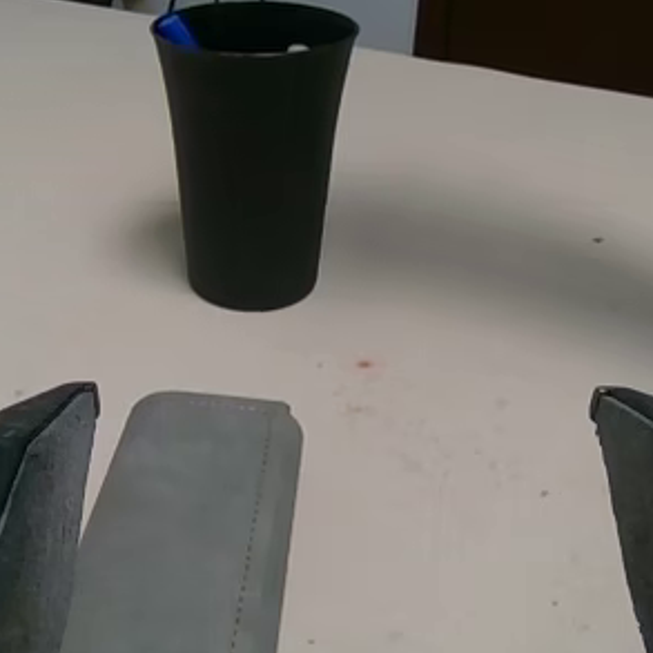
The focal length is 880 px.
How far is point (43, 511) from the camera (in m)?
0.10
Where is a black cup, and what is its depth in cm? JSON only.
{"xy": [252, 99], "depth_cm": 32.1}
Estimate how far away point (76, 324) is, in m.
0.37
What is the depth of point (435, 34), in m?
2.24
